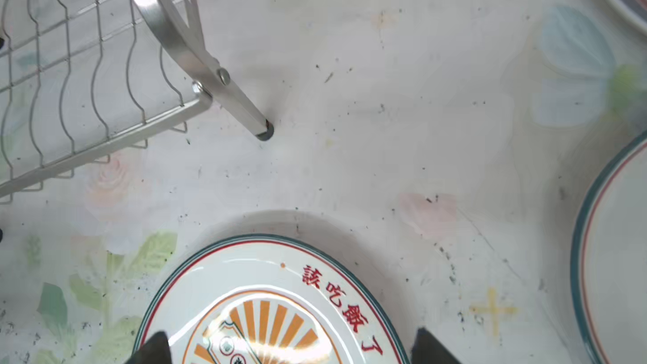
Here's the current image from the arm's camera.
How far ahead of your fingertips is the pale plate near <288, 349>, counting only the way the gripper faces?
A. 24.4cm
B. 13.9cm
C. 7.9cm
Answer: C.
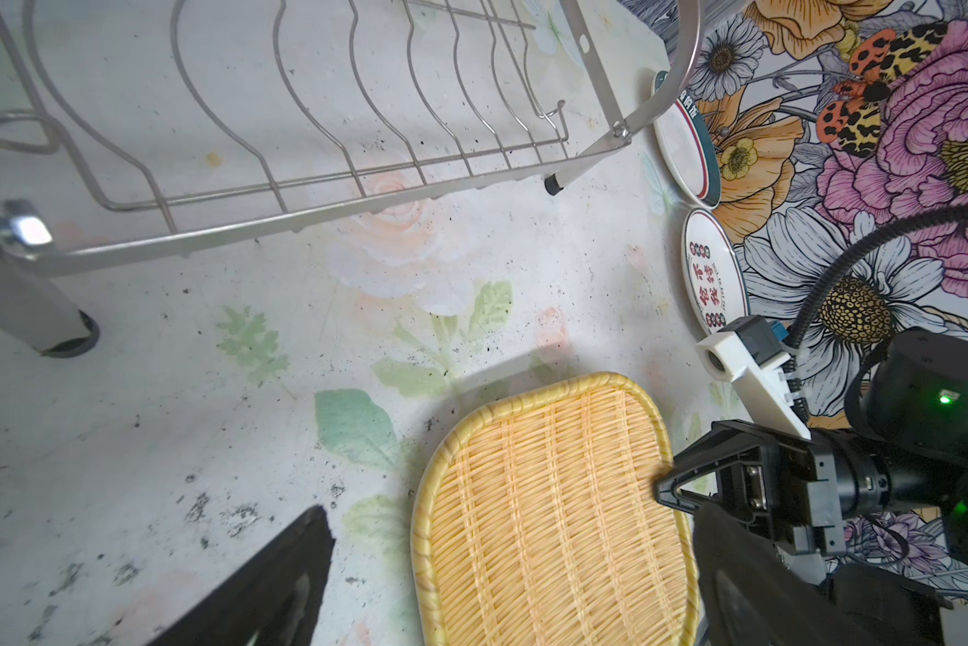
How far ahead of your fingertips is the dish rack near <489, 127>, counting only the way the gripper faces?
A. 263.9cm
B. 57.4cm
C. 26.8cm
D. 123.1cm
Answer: C.
